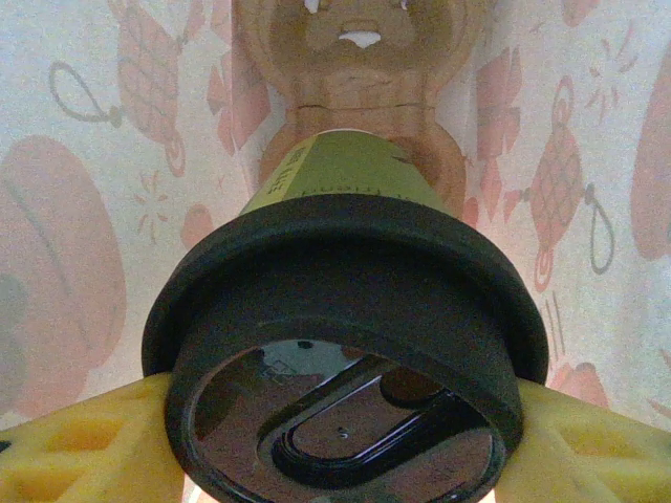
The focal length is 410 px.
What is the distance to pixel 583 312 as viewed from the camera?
4.12 inches

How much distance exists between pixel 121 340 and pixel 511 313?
0.325ft

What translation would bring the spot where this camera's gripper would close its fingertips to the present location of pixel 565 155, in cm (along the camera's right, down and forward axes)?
(6.7, -6.2, 2.6)

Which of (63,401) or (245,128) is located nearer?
(63,401)

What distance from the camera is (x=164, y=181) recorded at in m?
0.14

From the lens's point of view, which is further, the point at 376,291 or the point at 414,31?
the point at 414,31

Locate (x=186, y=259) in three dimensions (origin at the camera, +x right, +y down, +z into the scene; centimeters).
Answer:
(-2.8, 0.1, 7.8)

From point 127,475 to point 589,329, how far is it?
0.343 feet

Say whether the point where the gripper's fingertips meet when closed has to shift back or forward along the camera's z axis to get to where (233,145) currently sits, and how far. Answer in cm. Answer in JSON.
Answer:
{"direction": "forward", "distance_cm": 10.3}

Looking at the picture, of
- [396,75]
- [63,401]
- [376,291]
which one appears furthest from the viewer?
[396,75]

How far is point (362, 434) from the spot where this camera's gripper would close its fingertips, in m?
0.01

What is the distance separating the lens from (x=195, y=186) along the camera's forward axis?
15.8cm

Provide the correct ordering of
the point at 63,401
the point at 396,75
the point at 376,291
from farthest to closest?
the point at 396,75 → the point at 63,401 → the point at 376,291

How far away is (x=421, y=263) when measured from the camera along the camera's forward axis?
0.07 m

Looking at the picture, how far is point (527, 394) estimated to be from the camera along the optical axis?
0.08 m

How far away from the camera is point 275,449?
0.273 ft

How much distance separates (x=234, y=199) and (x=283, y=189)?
0.11m

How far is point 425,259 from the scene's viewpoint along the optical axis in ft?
0.24

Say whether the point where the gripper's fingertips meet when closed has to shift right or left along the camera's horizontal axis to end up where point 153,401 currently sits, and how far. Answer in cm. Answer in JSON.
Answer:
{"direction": "left", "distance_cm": 3.6}

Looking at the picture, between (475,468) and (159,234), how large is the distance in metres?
0.11

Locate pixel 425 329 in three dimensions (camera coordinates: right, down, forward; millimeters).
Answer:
(14, 12, 64)

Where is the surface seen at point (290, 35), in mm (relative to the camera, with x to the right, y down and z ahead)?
(-21, -104, 197)

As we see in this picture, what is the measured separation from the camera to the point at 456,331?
0.07 metres

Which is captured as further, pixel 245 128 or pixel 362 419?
pixel 245 128

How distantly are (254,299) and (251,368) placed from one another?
0.044 ft

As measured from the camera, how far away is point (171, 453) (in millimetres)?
83

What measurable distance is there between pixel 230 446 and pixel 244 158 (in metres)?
0.15
